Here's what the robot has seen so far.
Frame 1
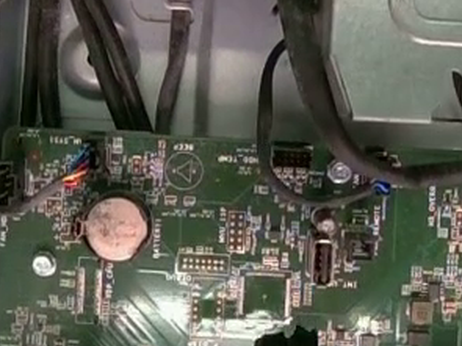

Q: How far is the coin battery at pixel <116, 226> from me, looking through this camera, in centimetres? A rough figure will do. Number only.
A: 20
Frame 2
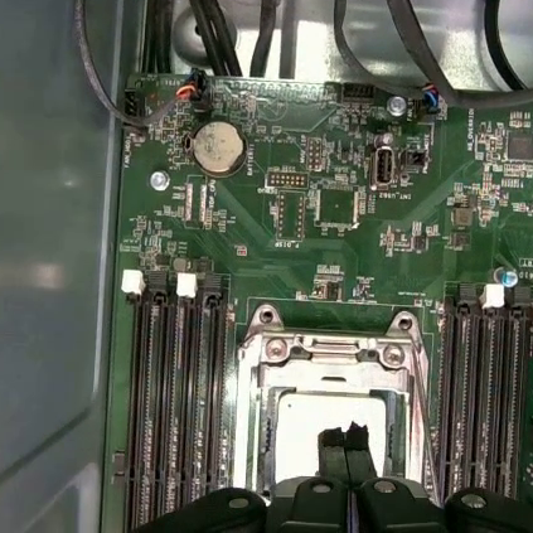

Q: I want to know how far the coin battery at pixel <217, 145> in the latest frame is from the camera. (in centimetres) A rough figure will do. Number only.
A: 20
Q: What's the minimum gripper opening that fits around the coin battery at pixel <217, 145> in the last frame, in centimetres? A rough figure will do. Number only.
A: 2
